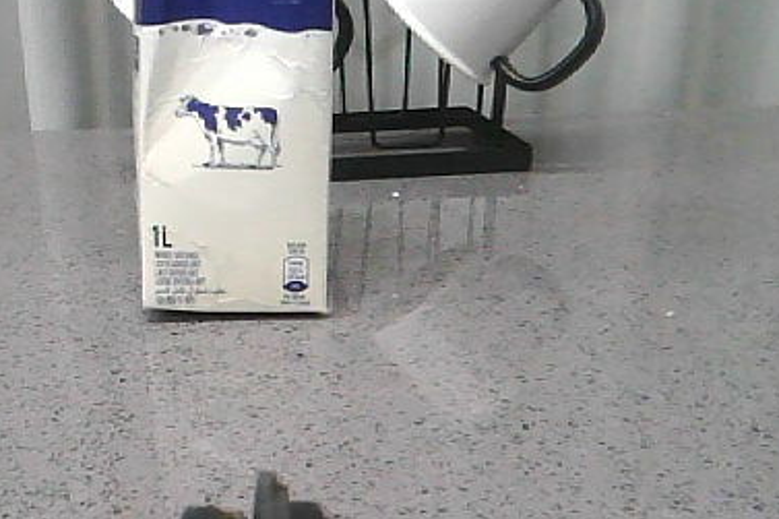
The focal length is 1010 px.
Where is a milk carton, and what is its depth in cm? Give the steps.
Location: (234, 100)
Edge pixels: (132, 99), (331, 104)
Span in pixels = √((331 − 132)² + (104 − 99)²) = 199 px
Physical span ≈ 7.3 cm
Distance = focal length × physical span / span in pixels = 1010 × 7.3 / 199 = 37.1 cm
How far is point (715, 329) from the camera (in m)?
0.39
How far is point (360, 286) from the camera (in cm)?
44.0
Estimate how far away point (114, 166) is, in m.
0.65
